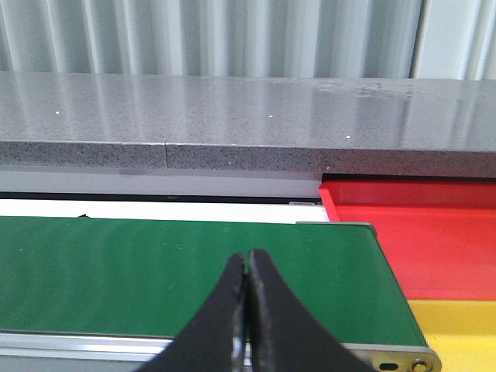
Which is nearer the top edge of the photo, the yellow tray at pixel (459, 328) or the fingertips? The fingertips are closer to the top edge than the yellow tray at pixel (459, 328).
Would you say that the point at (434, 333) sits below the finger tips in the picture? Yes.
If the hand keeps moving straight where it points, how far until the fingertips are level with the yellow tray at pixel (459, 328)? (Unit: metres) Looks like 0.171 m.
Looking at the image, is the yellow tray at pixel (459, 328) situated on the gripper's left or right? Right for the yellow tray at pixel (459, 328).
